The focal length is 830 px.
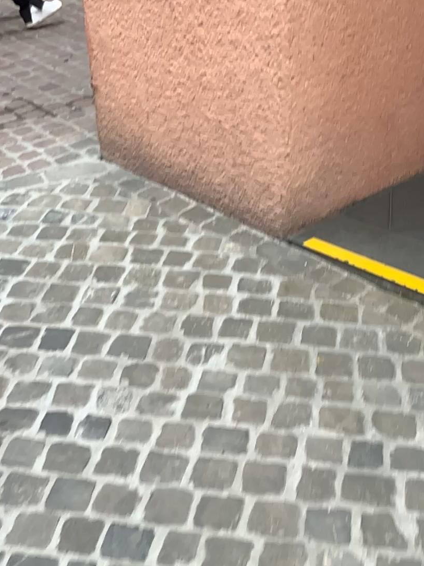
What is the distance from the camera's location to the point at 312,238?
2.64m

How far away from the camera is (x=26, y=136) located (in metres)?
3.53

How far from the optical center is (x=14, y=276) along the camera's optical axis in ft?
8.41

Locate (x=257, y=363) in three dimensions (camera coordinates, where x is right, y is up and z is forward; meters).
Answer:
(0.12, -0.21, 2.16)

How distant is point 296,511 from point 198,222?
1.24 meters

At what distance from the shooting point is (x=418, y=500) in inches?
69.2

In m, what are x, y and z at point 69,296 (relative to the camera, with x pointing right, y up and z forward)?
(-0.41, -0.04, 2.46)

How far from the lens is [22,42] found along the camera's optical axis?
4.96m

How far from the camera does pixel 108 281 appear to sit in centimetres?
251

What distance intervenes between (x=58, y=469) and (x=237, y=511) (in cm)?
43

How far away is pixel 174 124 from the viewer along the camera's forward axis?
2.80m

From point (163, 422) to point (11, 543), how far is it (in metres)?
0.44

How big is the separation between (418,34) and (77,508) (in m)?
1.86

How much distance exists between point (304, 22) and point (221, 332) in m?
0.92

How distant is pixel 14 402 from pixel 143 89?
125cm

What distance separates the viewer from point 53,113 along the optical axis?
12.3 feet

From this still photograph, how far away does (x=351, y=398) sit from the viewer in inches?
79.9

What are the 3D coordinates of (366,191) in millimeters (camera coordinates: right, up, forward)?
(528, 312, 2810)
